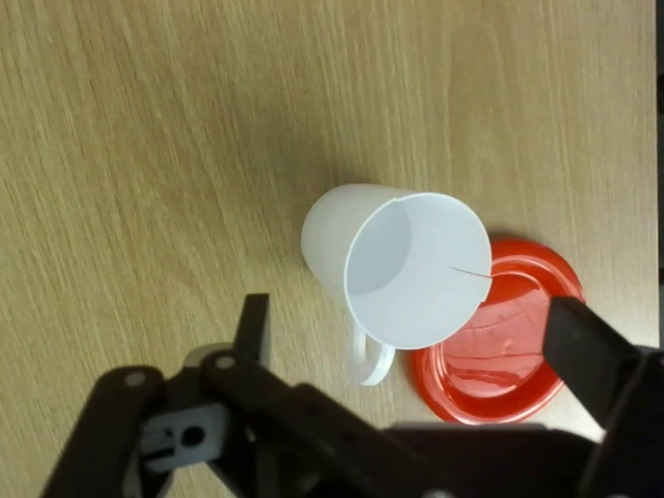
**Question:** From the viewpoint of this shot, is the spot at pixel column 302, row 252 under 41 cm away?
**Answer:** yes

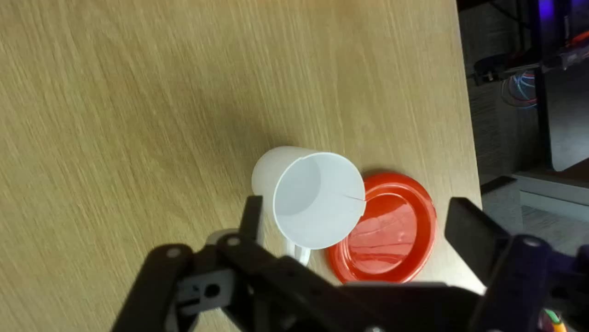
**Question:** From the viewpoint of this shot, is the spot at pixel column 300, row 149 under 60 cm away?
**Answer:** yes

